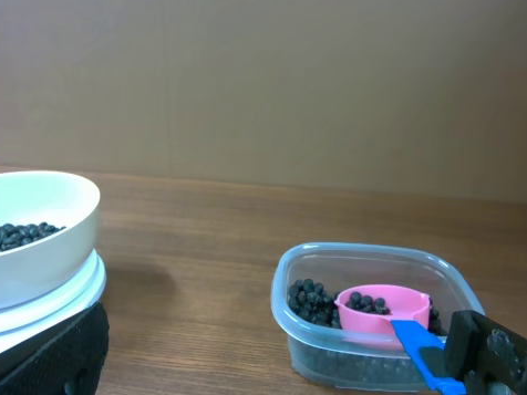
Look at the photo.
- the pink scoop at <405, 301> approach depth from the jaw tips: 7.1 in.
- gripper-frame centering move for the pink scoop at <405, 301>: Right 4.3 in, down 5.8 in.
